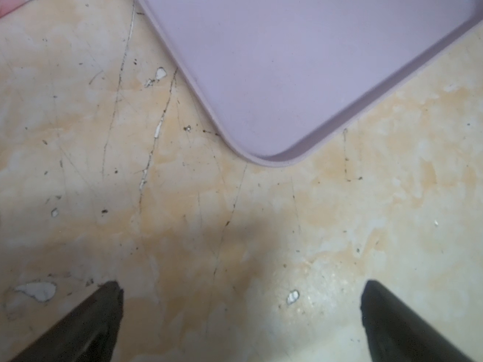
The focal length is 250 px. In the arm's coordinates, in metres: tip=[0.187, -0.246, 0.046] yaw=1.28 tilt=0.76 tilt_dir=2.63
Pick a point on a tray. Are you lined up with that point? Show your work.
Tray: pixel (295, 26)
Going straight down, the gripper lands at: (224, 278)
Offset right in the image ~ 0.047 m
Offset up in the image ~ 0.151 m
Image right, in the arm's axes = (cos(yaw), sin(yaw)) = (cos(1.28), sin(1.28)) = (0.287, 0.958)
Image up, in the arm's axes = (-sin(yaw), cos(yaw)) = (-0.958, 0.287)
Move = offset right * image right + offset up * image up = 0.047 * (0.287, 0.958) + 0.151 * (-0.958, 0.287) = (-0.131, 0.088) m
Target = tip + move = (0.187, -0.246) + (-0.131, 0.088) = (0.056, -0.158) m
Length of the move = sqrt((-0.131)**2 + 0.088**2) = 0.158 m
Lined up (within 0.02 m)? 0.158 >= 0.02, so no
